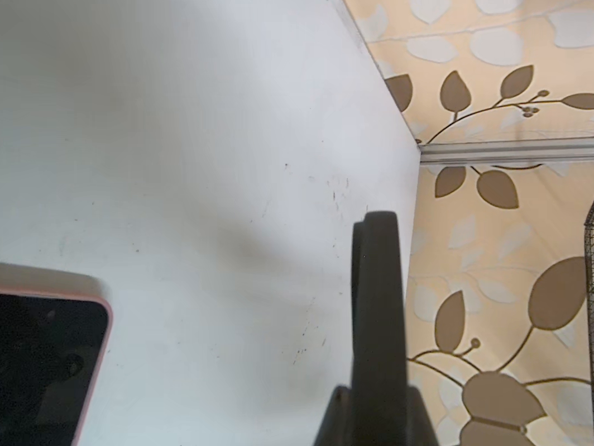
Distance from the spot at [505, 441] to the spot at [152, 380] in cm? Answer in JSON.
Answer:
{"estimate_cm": 60.0}
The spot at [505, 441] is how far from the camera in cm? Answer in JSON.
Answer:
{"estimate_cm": 58.7}
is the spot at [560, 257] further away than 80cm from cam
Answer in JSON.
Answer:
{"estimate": false}
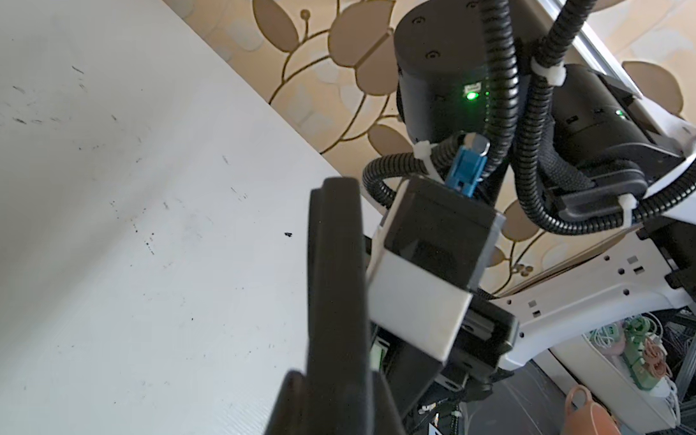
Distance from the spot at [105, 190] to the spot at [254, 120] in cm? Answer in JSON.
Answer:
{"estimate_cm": 26.7}
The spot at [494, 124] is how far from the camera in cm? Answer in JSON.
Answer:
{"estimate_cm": 15.2}
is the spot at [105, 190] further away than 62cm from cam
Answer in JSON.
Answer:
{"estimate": false}
